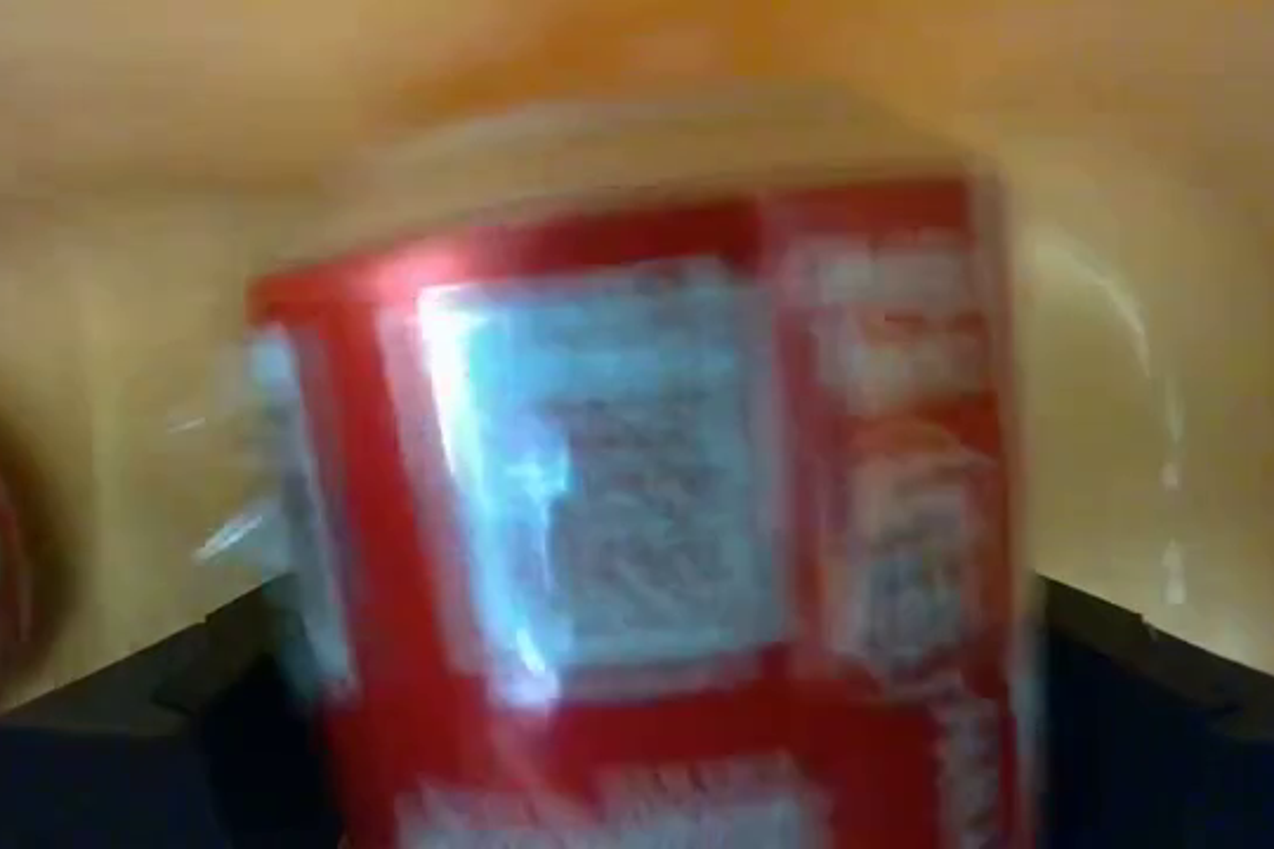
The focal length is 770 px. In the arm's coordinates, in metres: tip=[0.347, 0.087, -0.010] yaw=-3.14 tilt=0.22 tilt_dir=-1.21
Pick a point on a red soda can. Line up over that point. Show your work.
Red soda can: pixel (654, 498)
Spot straight below the gripper: (658, 564)
Offset right in the picture ≈ 0.000 m
Offset up in the picture ≈ 0.022 m
Picture right, in the arm's axes = (cos(yaw), sin(yaw)) = (cos(-3.14), sin(-3.14)) = (-1.000, -0.002)
Picture up, in the arm's axes = (-sin(yaw), cos(yaw)) = (0.002, -1.000)
Move = offset right × picture right + offset up × picture up = 0.000 × (-1.000, -0.002) + 0.022 × (0.002, -1.000) = (0.000, -0.022) m
New position = tip + move = (0.347, 0.087) + (0.000, -0.022) = (0.347, 0.065) m
Distance to move = √(0.000² + (-0.022)²) = 0.022 m
Lined up before the move (within 0.02 m)? 0.022 ≥ 0.02, so no
